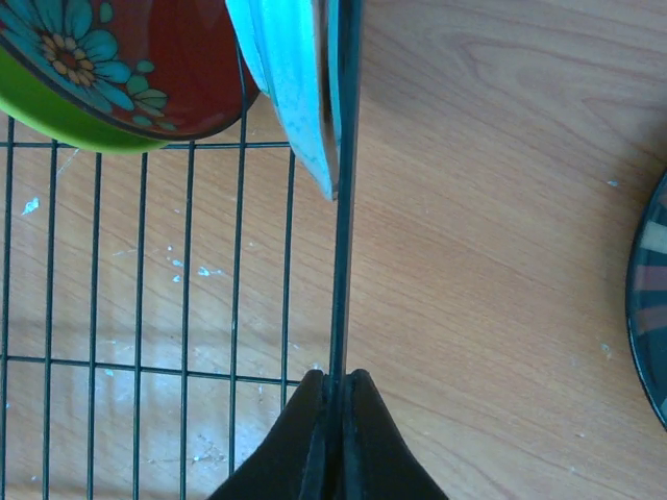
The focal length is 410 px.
Q: Please identify which of the point at column 76, row 111 and the point at column 318, row 246 is nearest the camera.
A: point at column 76, row 111
Q: Tell me how far into the scene the point at column 448, row 442 sits, measured from the camera. Answer in centimetres. Roughly is fine.
A: 22
Q: If you measured from the camera, would the point at column 646, row 163 or the point at column 83, row 260 be closer?
A: point at column 646, row 163
Q: Can you tell how far the point at column 18, row 431 is from the camera? Answer in centimetres. Roughly is fine.
A: 25
Q: Range to the point at column 112, row 78? Answer in centimetres. Roughly is fine.
A: 15
Q: how far away is the point at column 646, row 163 from the point at column 18, row 431
Answer in centimetres. Roughly is fine.
A: 39
